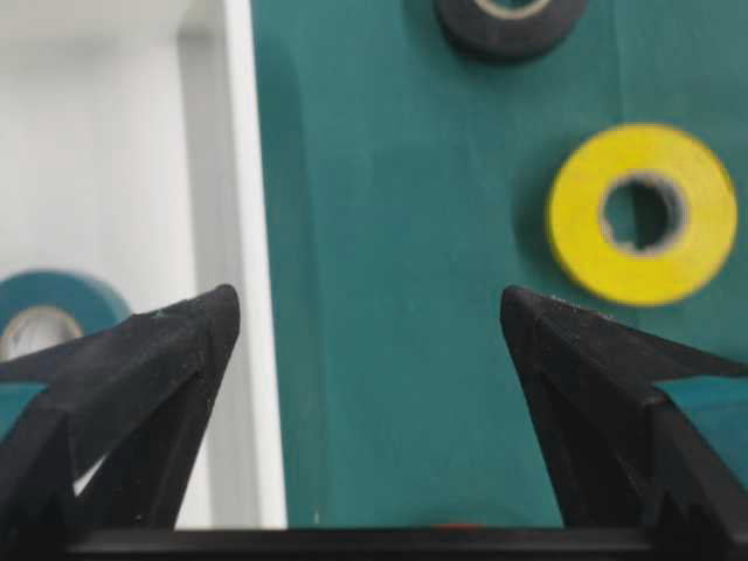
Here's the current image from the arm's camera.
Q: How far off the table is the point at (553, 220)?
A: 1.8 cm
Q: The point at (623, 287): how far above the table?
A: 1.8 cm
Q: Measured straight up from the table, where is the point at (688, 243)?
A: 1.9 cm
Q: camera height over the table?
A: 32.9 cm
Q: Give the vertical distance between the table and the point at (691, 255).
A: 1.9 cm
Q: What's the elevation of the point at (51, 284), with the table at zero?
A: 2.3 cm
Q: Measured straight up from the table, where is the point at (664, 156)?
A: 1.9 cm
